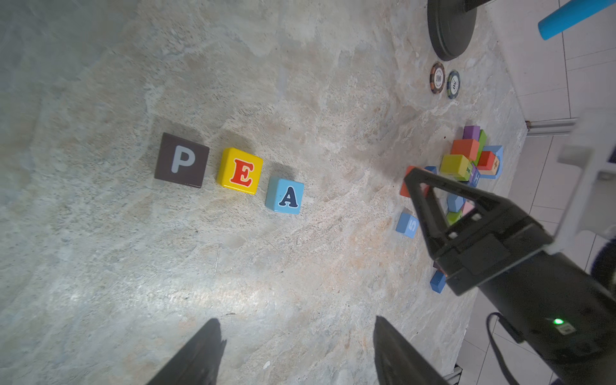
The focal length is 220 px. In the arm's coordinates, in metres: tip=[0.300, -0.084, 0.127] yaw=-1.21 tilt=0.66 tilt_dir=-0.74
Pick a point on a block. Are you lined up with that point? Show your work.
Block: pixel (285, 196)
Going straight down, the gripper lands at: (224, 243)
Error right in the picture ≈ 0.050 m
Error up in the picture ≈ 0.037 m
Picture right, in the arm's axes = (cos(yaw), sin(yaw)) = (cos(-1.21), sin(-1.21)) = (0.353, -0.936)
Picture up, in the arm's axes = (-sin(yaw), cos(yaw)) = (0.936, 0.353)
Move = error right × picture right + error up × picture up = 0.050 × (0.353, -0.936) + 0.037 × (0.936, 0.353) = (0.052, -0.034) m
New position = tip + move = (0.300, -0.084) + (0.052, -0.034) = (0.352, -0.118) m
Distance to move = √(0.052² + (-0.034)²) = 0.062 m
Lined up (within 0.02 m)? 0.062 ≥ 0.02, so no
